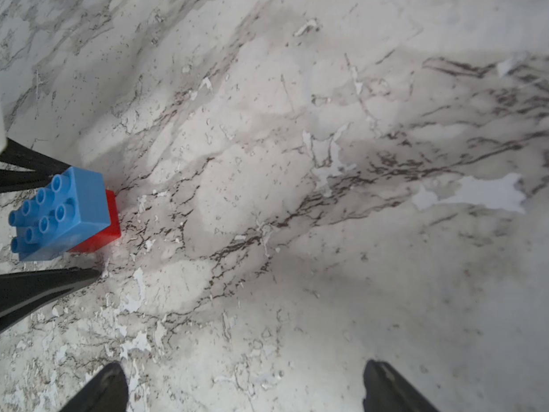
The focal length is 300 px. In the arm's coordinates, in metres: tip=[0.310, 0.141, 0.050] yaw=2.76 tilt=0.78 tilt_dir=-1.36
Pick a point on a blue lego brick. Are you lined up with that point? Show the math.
Blue lego brick: at (63, 217)
Going straight down, the gripper lands at: (289, 348)
Gap right in the picture ≈ -0.114 m
Gap up in the picture ≈ 0.058 m
Picture right, in the arm's axes = (cos(yaw), sin(yaw)) = (cos(2.76), sin(2.76)) = (-0.928, 0.372)
Picture up, in the arm's axes = (-sin(yaw), cos(yaw)) = (-0.372, -0.928)
Move = gap right × picture right + gap up × picture up = -0.114 × (-0.928, 0.372) + 0.058 × (-0.372, -0.928) = (0.084, -0.096) m
Target = tip + move = (0.310, 0.141) + (0.084, -0.096) = (0.394, 0.045) m
Distance to move = √(0.084² + (-0.096)²) = 0.128 m
Lined up (within 0.02 m)? 0.128 ≥ 0.02, so no
